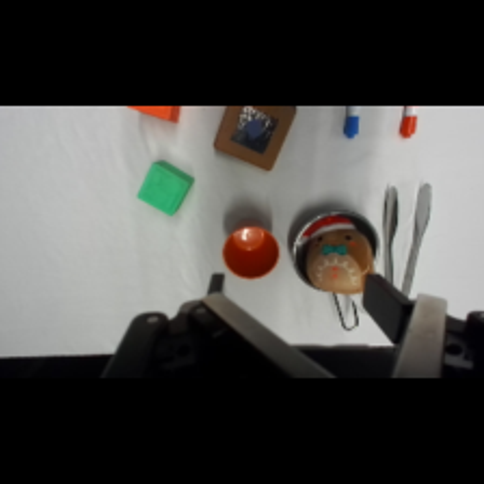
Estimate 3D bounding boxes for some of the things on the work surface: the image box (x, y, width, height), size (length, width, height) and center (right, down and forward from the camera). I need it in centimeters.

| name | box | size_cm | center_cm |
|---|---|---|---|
| orange cup | [223, 227, 56, 52] | [8.3, 6.4, 6.3] | [1.3, 1.5, 42.5] |

